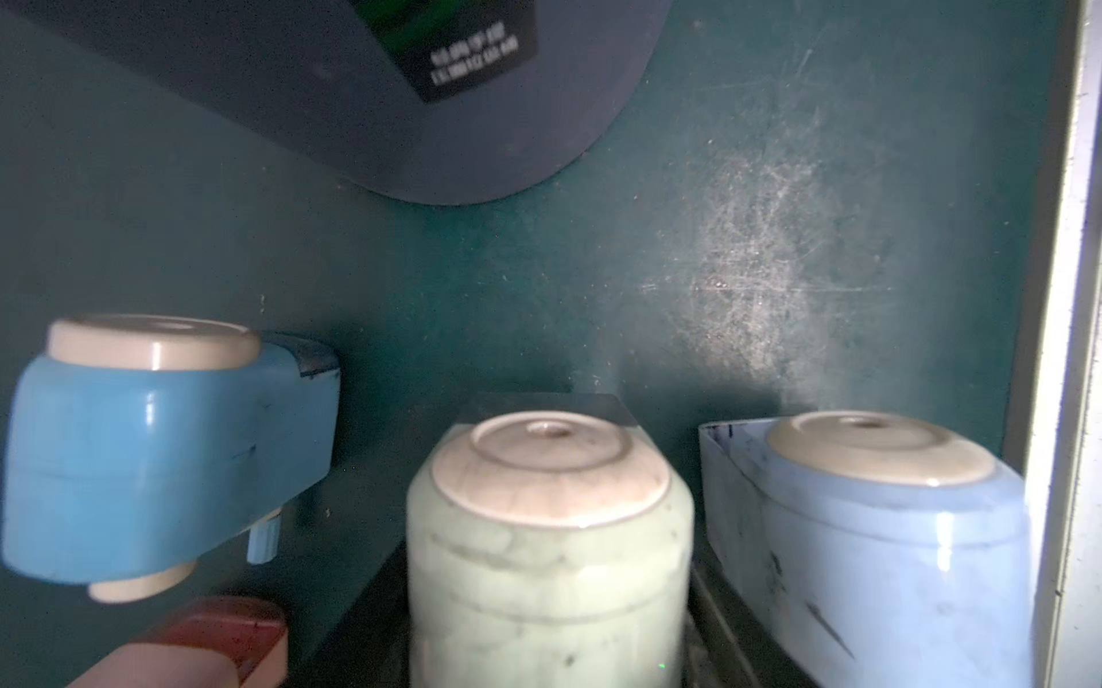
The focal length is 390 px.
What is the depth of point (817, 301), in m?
0.17
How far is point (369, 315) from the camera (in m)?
0.18
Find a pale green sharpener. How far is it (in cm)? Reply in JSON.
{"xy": [547, 537], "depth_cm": 5.8}
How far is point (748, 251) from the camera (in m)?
0.17
